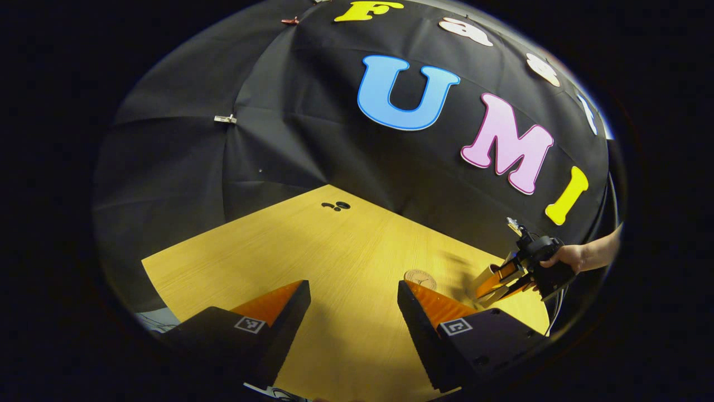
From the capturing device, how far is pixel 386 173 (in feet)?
2.063

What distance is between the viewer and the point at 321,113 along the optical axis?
57.4 cm

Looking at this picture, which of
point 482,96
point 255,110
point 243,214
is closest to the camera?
point 482,96

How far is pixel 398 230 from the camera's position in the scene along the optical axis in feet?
1.855

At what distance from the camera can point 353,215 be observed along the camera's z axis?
1.816 feet

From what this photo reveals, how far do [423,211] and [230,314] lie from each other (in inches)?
26.43

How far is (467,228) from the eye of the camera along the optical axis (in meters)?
0.614

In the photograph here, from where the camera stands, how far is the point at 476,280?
1.127 feet

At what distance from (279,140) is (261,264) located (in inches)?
21.06

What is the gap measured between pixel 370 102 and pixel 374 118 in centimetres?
6.8

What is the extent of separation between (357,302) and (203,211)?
2.145ft

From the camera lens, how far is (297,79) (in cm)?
51.1

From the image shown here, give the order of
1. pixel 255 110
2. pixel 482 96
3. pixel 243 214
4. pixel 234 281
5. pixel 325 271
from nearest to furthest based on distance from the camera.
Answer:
pixel 234 281 → pixel 325 271 → pixel 482 96 → pixel 255 110 → pixel 243 214

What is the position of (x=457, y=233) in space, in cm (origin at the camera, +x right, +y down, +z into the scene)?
(41.0, 12.9, 63.9)

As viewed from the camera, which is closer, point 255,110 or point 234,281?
point 234,281

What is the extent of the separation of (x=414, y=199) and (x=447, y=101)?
16.59 inches

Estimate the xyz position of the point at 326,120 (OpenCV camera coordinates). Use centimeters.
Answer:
(-11.2, -35.4, 58.5)

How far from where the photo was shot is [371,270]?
0.349 meters

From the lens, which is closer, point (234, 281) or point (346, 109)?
point (234, 281)

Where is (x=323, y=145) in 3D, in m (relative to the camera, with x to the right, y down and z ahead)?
(-0.126, -0.258, 0.632)

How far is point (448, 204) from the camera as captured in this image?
1.980 ft

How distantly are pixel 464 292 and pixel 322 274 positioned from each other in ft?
1.199

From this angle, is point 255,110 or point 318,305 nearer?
point 318,305
